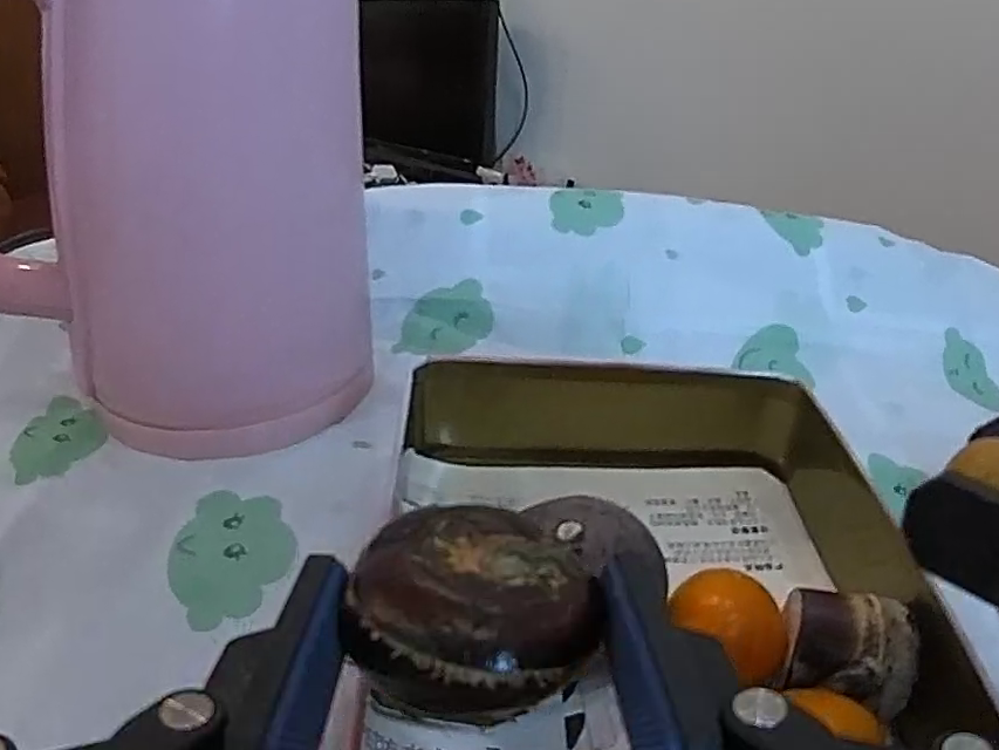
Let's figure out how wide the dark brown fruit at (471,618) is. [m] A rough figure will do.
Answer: 0.04 metres
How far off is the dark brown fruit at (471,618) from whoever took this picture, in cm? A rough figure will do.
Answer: 10 centimetres
